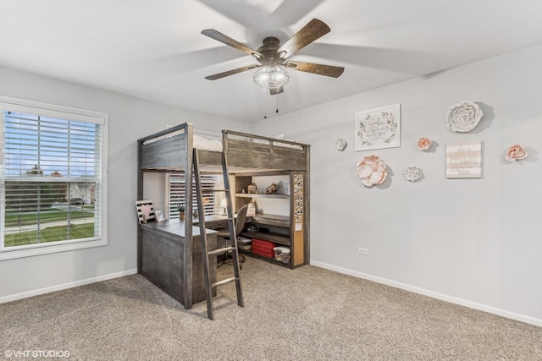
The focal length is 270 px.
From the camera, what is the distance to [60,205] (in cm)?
331

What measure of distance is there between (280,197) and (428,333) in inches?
101

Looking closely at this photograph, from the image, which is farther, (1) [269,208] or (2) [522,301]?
(1) [269,208]

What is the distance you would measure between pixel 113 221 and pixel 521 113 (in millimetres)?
4822

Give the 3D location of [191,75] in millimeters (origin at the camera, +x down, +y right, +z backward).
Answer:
(-1224, -923, -3129)

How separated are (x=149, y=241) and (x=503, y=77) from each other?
4.44m

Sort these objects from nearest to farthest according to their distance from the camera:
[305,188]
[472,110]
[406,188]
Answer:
[472,110]
[406,188]
[305,188]

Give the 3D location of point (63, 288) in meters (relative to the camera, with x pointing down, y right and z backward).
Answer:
(1.30, -2.50, -3.22)

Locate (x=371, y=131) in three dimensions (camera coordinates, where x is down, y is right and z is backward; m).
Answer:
(-0.66, 1.36, -3.62)

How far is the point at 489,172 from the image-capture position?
8.93 feet

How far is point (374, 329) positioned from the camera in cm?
240

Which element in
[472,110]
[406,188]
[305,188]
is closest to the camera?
[472,110]

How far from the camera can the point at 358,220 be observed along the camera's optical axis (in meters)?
3.74

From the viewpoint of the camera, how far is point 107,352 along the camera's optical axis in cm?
205

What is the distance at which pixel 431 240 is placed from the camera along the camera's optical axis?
310cm

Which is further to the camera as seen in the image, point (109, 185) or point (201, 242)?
point (109, 185)

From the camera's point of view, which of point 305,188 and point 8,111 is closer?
point 8,111

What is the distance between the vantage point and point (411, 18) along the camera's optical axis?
207cm

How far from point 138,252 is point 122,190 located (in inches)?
35.9

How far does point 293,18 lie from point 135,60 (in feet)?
5.58

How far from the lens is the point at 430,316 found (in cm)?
262

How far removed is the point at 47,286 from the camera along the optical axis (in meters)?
3.14

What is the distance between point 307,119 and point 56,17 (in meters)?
3.27
